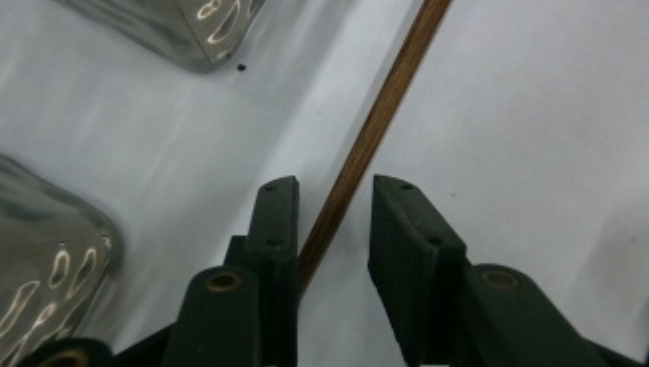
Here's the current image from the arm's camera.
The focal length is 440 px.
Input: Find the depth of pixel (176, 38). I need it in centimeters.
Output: Approximately 9.2 centimeters
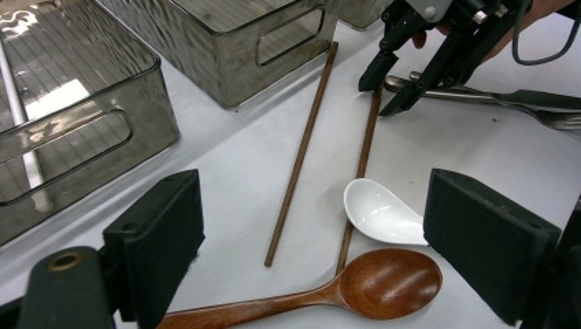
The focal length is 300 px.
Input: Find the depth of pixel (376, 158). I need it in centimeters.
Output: Approximately 25.4 centimeters
